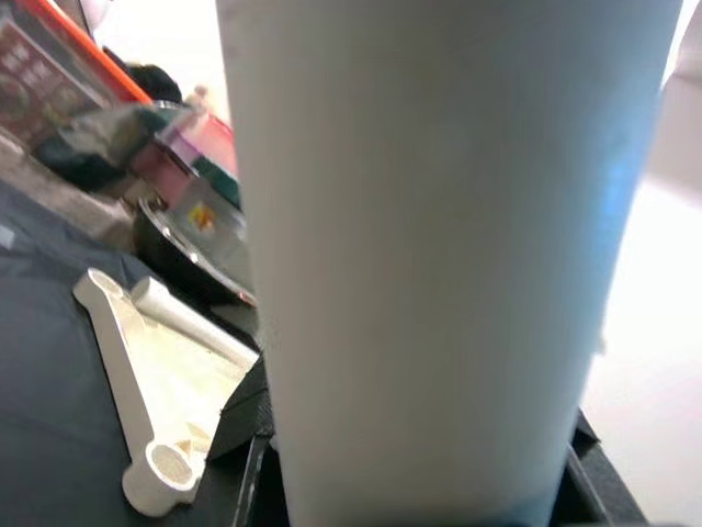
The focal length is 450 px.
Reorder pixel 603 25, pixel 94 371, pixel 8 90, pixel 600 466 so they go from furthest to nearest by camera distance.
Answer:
pixel 8 90, pixel 94 371, pixel 600 466, pixel 603 25

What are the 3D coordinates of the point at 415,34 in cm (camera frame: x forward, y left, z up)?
(4.2, -0.6, 2.2)

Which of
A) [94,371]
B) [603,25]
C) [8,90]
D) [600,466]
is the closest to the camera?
[603,25]

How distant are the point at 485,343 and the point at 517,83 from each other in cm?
2.9

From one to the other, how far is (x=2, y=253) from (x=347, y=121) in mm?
678

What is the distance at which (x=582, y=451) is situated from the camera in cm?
7.3

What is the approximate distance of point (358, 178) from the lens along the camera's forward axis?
4.6cm

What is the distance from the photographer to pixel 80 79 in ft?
3.238

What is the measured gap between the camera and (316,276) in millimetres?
52

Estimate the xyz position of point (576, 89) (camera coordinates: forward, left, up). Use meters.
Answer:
(0.043, -0.022, 0.017)

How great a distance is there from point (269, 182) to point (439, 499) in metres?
0.048

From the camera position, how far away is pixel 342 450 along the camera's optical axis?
0.061 m

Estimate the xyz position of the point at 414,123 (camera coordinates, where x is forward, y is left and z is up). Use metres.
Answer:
(0.044, -0.006, 0.014)

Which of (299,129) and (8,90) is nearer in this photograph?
(299,129)

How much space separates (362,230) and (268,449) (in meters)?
0.041

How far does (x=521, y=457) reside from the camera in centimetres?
6.0

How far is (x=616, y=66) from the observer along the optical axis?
43mm

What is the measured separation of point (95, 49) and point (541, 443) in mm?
1196

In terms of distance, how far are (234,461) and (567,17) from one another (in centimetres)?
7.2

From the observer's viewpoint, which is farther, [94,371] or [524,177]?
[94,371]

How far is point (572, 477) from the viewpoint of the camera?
0.068 m

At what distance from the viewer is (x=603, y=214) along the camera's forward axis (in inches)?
1.97
